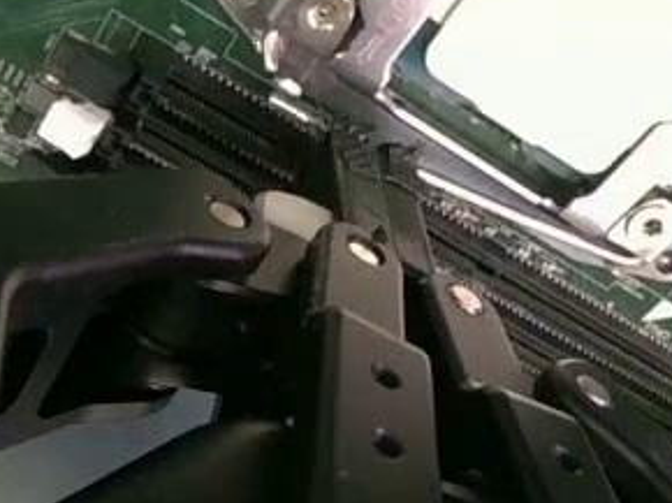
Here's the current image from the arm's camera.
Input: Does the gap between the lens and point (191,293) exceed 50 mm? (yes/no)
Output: Yes.
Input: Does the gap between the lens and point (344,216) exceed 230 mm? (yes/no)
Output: No.
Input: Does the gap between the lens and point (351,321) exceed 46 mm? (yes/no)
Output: Yes.
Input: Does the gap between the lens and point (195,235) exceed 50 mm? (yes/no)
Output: Yes.
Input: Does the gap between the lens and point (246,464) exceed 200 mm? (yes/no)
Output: No.
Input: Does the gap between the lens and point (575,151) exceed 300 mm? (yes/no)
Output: No.
